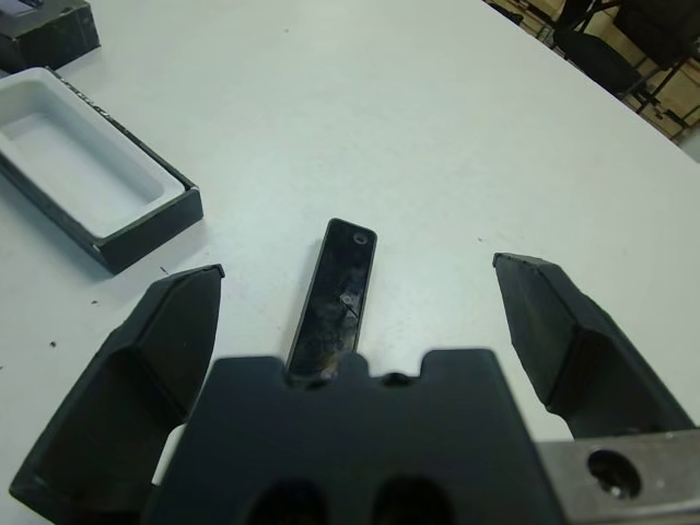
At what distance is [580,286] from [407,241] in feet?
0.435

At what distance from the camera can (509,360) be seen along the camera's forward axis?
0.596 ft

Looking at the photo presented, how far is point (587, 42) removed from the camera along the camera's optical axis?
1.605 meters

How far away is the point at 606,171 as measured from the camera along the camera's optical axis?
333mm

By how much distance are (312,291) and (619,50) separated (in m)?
2.492

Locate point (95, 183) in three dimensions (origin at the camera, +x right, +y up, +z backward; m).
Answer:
(-0.125, 0.046, -0.151)

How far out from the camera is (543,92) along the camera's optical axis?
0.380 m

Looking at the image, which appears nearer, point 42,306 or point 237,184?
point 42,306

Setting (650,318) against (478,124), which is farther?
(478,124)

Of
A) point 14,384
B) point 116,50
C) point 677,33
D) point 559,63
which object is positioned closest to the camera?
point 14,384

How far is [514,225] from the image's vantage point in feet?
0.790

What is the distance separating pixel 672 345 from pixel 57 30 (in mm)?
439

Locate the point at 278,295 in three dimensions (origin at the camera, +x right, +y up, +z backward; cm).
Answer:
(-4.1, -0.7, -15.8)

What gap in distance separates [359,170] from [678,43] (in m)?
2.295

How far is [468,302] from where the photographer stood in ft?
0.632

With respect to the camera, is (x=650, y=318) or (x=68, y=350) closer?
(x=68, y=350)

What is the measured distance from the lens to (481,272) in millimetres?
207

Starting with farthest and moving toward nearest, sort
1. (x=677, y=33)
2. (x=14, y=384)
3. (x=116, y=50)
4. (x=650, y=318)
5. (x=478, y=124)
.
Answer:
(x=677, y=33), (x=478, y=124), (x=650, y=318), (x=116, y=50), (x=14, y=384)

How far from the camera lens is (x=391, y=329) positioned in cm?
16.8

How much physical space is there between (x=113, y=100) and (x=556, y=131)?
1.258 ft

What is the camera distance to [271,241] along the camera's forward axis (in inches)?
6.74

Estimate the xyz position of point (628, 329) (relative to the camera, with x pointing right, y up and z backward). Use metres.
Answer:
(0.185, -0.034, -0.223)

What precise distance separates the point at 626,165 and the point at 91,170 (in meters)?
0.473
